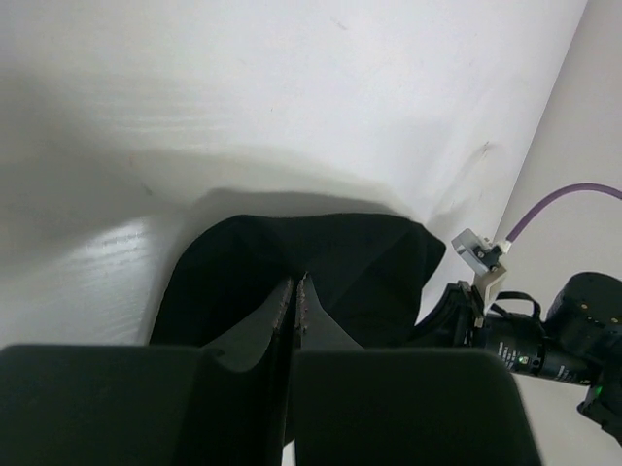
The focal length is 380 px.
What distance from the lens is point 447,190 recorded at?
41.7 cm

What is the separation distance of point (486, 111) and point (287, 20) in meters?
0.33

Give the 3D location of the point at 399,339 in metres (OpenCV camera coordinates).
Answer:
(0.086, 0.100, 0.371)

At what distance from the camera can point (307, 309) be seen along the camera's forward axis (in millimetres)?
105

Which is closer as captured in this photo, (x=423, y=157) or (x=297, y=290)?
(x=297, y=290)

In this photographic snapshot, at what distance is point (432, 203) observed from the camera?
15.53 inches

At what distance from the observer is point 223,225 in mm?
171

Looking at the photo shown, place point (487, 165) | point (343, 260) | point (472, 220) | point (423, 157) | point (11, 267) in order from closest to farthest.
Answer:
point (11, 267)
point (343, 260)
point (423, 157)
point (487, 165)
point (472, 220)

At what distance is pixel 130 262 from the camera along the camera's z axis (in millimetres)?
145

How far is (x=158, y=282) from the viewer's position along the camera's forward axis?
0.522 ft

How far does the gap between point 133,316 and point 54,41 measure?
0.331 ft

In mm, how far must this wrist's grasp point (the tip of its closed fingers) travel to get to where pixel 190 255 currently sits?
48

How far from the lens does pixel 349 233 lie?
25.1 cm

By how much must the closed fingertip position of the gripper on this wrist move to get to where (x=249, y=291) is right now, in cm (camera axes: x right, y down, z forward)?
(-2.4, 1.1, 3.9)

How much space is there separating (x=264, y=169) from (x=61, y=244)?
3.58 inches

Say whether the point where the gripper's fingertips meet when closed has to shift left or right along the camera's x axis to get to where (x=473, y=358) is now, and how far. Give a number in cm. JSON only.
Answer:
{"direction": "right", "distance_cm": 2.1}

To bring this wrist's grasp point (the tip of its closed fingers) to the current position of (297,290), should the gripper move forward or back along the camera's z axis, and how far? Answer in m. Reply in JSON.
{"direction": "back", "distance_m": 0.025}

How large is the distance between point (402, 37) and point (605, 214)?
0.63 metres

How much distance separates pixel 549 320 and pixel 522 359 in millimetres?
46

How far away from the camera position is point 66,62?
0.345 ft

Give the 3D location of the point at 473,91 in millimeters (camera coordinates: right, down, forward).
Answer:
(157, -140, 365)

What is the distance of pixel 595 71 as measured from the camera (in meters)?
0.62

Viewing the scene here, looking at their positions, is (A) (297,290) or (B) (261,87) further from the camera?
(B) (261,87)

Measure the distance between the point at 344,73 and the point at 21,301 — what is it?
17.4cm

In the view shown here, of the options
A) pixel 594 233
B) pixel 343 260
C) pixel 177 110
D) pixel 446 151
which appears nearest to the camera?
pixel 177 110

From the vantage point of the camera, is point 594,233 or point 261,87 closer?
point 261,87

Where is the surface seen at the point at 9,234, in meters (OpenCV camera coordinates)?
(-0.088, -0.001, 0.110)
